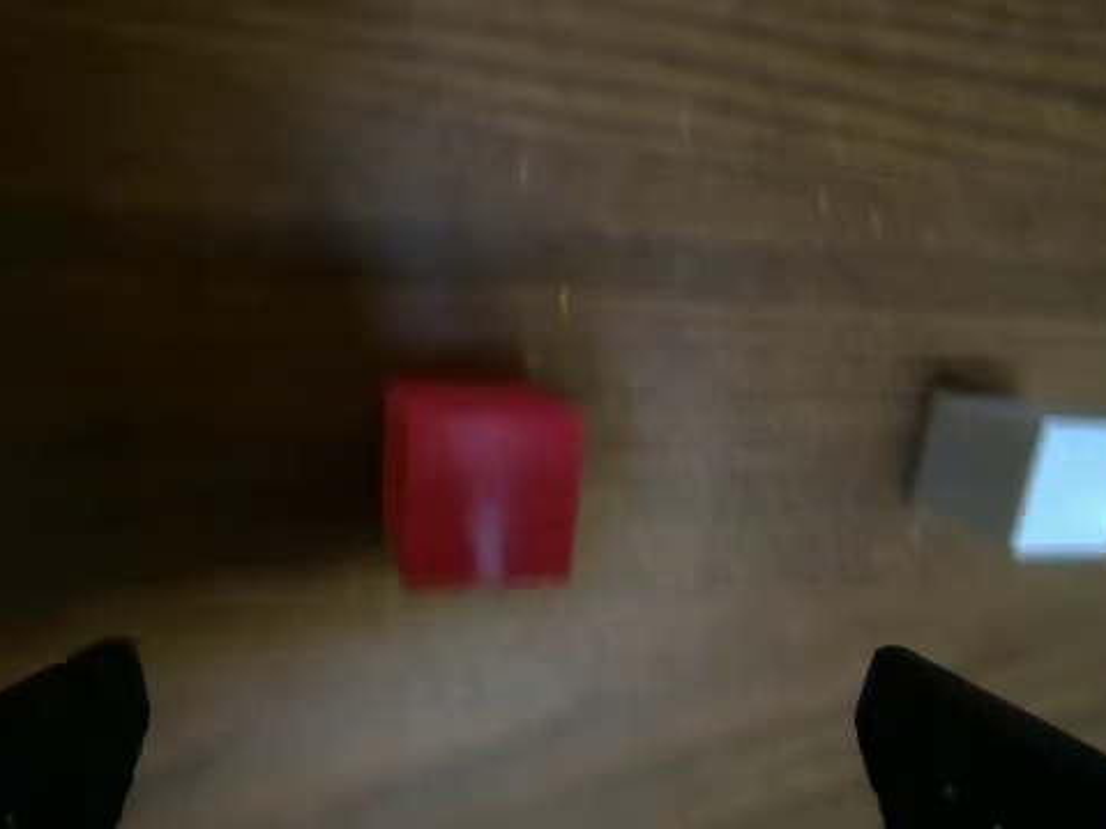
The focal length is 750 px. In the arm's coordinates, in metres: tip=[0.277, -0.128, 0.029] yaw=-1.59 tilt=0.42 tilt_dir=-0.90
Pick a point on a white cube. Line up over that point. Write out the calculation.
White cube: at (1035, 470)
Spot straight below the gripper: (432, 564)
Error right in the image ≈ 0.107 m
Error up in the image ≈ 0.017 m
Image right, in the arm's axes = (cos(yaw), sin(yaw)) = (cos(-1.59), sin(-1.59)) = (-0.019, -1.000)
Image up, in the arm's axes = (-sin(yaw), cos(yaw)) = (1.000, -0.019)
Move = error right × image right + error up × image up = 0.107 × (-0.019, -1.000) + 0.017 × (1.000, -0.019) = (0.015, -0.107) m
Goal = tip + move = (0.277, -0.128) + (0.015, -0.107) = (0.292, -0.235) m
Length of the move = √(0.015² + (-0.107)²) = 0.108 m
Lined up before the move (within 0.02 m)? 0.108 ≥ 0.02, so no
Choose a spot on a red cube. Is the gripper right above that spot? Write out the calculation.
Red cube: at (480, 482)
Spot straight below the gripper: (432, 564)
Error right in the image ≈ 0.003 m
Error up in the image ≈ 0.023 m
Image right, in the arm's axes = (cos(yaw), sin(yaw)) = (cos(-1.59), sin(-1.59)) = (-0.019, -1.000)
Image up, in the arm's axes = (-sin(yaw), cos(yaw)) = (1.000, -0.019)
Move = error right × image right + error up × image up = 0.003 × (-0.019, -1.000) + 0.023 × (1.000, -0.019) = (0.023, -0.003) m
Goal = tip + move = (0.277, -0.128) + (0.023, -0.003) = (0.300, -0.131) m
Length of the move = √(0.023² + (-0.003)²) = 0.023 m
Lined up (within 0.02 m)? 0.023 ≥ 0.02, so no
